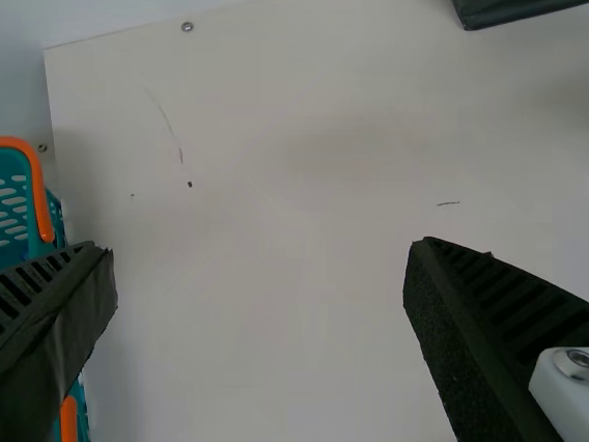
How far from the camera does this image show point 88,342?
0.10 m

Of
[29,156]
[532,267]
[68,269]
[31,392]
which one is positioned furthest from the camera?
[532,267]

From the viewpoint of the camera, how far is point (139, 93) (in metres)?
0.45

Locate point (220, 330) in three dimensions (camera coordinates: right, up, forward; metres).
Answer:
(-0.066, -0.097, 0.359)

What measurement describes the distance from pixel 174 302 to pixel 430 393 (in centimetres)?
23.7

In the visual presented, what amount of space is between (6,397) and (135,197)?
0.36m

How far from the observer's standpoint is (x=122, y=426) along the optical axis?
33.2 cm

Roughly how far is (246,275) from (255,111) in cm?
18.0

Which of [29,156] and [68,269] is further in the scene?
[29,156]

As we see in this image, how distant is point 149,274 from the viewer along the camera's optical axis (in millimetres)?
376

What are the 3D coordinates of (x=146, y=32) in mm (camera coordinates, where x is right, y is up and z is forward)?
(-177, 225, 474)

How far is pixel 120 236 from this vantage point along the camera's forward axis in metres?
0.39

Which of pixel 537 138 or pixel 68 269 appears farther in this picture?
pixel 537 138

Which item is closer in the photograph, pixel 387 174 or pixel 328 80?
pixel 387 174

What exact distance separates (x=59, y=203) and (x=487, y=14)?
0.52m

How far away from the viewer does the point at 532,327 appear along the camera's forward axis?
0.08m

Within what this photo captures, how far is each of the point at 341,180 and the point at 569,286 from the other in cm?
23.3

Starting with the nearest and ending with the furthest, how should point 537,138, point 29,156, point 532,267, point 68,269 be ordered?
point 68,269 < point 29,156 < point 532,267 < point 537,138

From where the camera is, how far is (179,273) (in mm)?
376

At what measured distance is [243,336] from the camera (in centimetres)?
35.7

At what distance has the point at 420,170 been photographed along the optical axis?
0.42m

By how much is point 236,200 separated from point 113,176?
0.431ft

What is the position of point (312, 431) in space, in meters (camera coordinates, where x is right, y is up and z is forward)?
(0.015, -0.172, 0.332)
